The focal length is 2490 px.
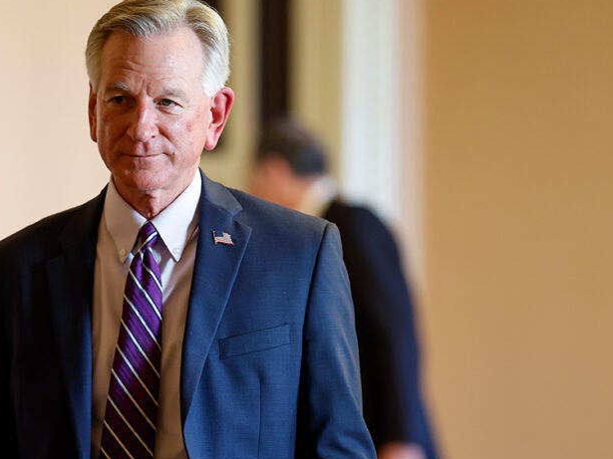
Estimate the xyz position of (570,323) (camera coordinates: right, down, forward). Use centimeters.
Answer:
(103, 37, 976)

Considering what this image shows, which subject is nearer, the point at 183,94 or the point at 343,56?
the point at 183,94

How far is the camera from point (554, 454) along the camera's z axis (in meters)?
9.93

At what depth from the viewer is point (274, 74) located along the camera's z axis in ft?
37.3

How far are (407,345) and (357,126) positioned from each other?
4983 mm

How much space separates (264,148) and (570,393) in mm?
3110

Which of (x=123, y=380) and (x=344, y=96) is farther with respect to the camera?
(x=344, y=96)

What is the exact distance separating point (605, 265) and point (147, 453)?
7.43 meters

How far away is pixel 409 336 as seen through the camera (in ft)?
18.6

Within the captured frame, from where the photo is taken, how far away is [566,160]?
9.81 m

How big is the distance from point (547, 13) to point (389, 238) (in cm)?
455

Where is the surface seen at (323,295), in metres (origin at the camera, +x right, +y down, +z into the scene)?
(0.02, 0.06, 2.42)

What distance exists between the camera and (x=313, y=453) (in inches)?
94.9

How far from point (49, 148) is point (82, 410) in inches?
91.0

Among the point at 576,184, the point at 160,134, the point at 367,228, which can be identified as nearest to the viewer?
the point at 160,134

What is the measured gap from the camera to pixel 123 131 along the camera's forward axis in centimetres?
215

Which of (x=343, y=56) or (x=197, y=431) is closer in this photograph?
(x=197, y=431)

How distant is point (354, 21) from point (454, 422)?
1759 mm

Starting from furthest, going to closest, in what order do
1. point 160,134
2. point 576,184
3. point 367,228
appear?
point 576,184 → point 367,228 → point 160,134

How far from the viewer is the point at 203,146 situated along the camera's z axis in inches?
90.1

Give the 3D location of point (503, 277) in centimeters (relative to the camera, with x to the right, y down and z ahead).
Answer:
(80, 19, 1009)

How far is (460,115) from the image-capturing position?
10412 millimetres

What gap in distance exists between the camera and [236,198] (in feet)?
8.12
